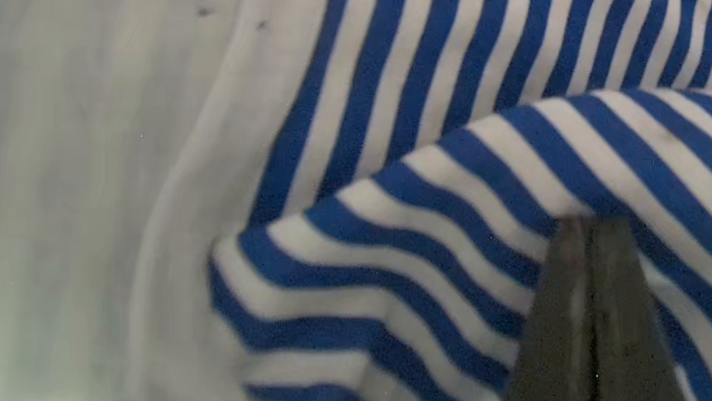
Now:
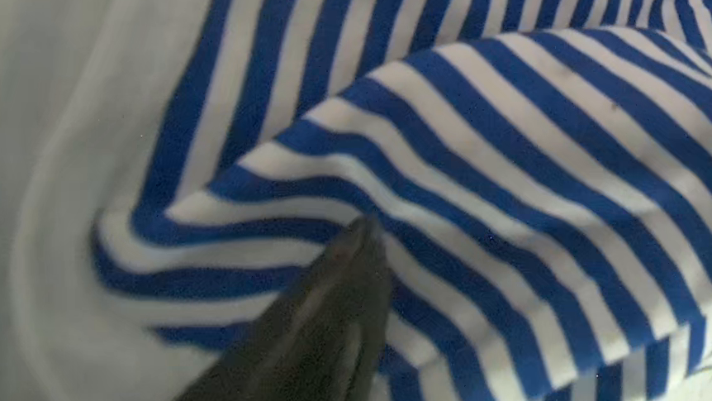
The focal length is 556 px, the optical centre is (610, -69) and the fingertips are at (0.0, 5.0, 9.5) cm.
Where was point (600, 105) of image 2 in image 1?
[705, 182]
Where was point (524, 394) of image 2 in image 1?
out of view
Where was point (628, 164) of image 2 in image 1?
out of view
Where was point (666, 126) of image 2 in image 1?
out of view
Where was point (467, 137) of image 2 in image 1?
[564, 202]
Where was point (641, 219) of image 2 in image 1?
out of view
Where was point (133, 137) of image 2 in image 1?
[242, 173]
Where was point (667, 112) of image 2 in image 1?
out of view
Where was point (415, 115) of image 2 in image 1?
[511, 174]
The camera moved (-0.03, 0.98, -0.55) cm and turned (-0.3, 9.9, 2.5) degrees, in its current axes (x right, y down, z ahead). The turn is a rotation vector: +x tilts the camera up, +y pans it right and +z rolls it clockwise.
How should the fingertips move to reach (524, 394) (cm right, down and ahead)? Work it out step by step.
Same point in image 1: out of view, so can't triangulate
Depth ≈ 9.9 cm
Right of the camera ≈ -1.5 cm
Down from the camera ≈ 7.7 cm
Offset = (right, down, depth) − fingertips = (-1.5, 7.7, 9.9) − (0.0, 5.0, 9.5) = (-1.5, 2.7, 0.4) cm
If I closed now, would that point be between the fingertips? no
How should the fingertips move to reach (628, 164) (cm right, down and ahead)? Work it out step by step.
Same point in image 1: out of view, so can't triangulate
Depth ≈ 11.3 cm
Right of the camera ≈ 0.4 cm
Down from the camera ≈ 4.4 cm
Offset = (right, down, depth) − fingertips = (0.4, 4.4, 11.3) − (0.0, 5.0, 9.5) = (0.4, -0.6, 1.8) cm
If I closed now, would that point be between the fingertips? no
